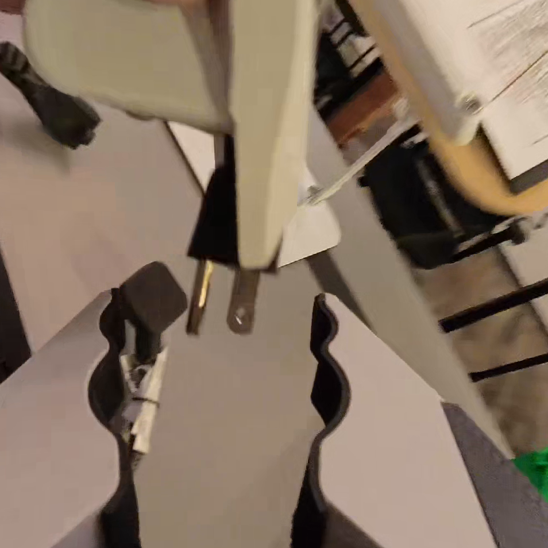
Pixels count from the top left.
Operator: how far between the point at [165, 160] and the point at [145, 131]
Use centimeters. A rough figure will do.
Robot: 3 cm
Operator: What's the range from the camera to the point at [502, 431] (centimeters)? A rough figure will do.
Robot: 298 cm
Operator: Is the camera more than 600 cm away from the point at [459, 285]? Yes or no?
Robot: no
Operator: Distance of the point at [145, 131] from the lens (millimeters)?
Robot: 372 mm
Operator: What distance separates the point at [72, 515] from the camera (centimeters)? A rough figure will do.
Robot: 6 cm
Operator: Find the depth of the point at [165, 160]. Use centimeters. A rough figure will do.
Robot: 37 cm
